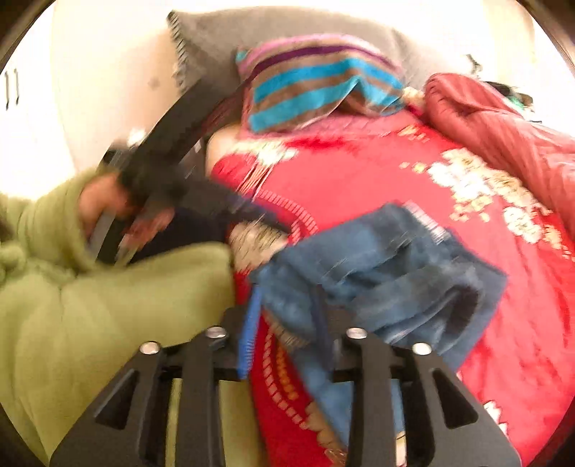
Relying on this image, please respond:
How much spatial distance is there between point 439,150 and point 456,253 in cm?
46.5

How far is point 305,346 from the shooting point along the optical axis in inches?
6.02

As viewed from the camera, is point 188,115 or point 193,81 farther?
point 193,81

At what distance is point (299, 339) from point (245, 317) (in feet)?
0.273

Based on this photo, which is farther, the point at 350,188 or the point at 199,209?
the point at 350,188

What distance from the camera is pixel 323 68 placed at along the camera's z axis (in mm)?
515

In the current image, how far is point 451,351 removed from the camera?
13.1 cm

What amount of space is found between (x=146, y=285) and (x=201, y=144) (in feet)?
2.249

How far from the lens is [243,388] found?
0.153 m

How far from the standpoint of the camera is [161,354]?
62 mm

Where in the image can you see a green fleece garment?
[108,305]

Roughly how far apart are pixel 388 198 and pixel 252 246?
222mm

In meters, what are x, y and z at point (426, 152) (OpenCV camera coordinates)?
(0.372, -0.223, 0.466)

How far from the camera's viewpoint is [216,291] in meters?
0.217

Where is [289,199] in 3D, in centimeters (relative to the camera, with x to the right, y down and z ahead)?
(0.5, -5.7, 33.5)

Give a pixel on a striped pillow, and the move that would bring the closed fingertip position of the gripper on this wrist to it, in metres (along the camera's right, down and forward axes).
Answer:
(320,83), offset (0.099, -0.484, 0.395)

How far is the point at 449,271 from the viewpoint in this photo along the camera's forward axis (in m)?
0.139

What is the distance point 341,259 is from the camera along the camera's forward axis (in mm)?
182

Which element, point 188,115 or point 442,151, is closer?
point 188,115
